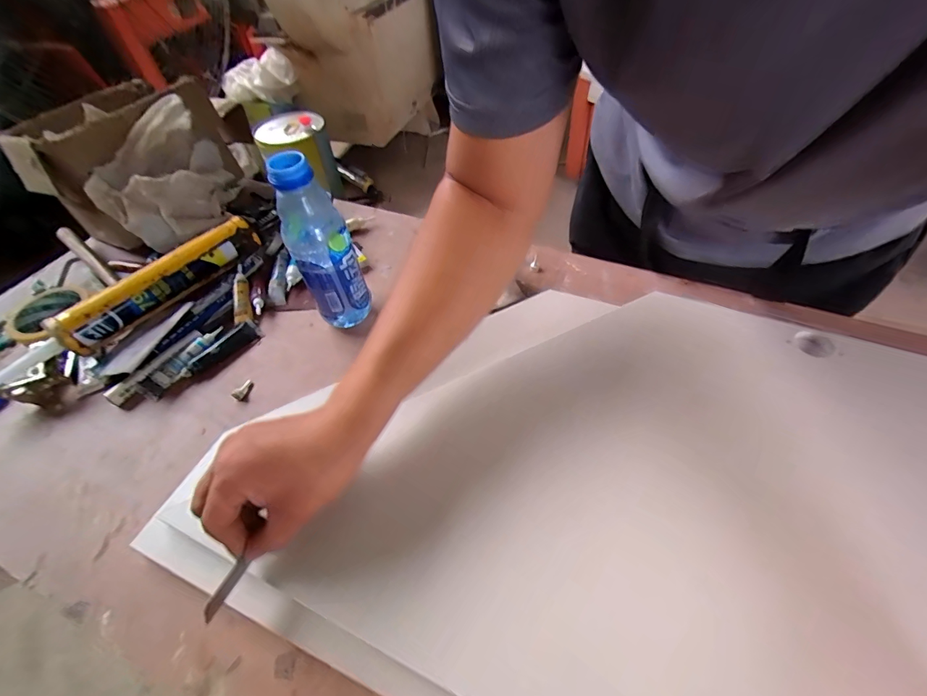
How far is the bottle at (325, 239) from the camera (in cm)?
45.9
